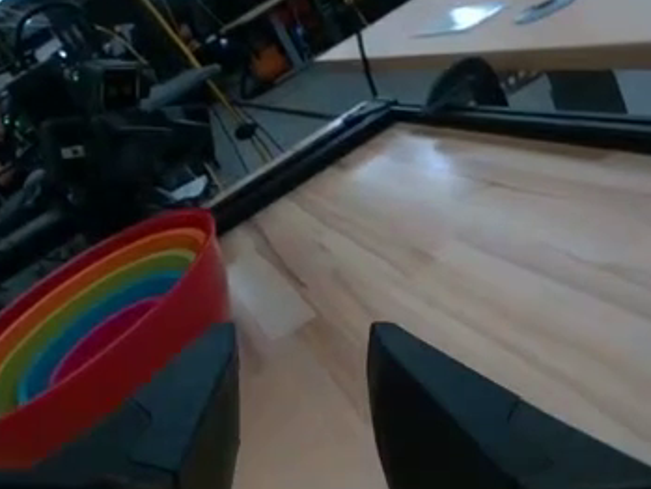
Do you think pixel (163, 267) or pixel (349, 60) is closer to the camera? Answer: pixel (163, 267)
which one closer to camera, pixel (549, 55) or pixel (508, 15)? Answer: pixel (549, 55)
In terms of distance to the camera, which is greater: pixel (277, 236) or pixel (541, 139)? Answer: pixel (277, 236)
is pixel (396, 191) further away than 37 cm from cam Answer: yes
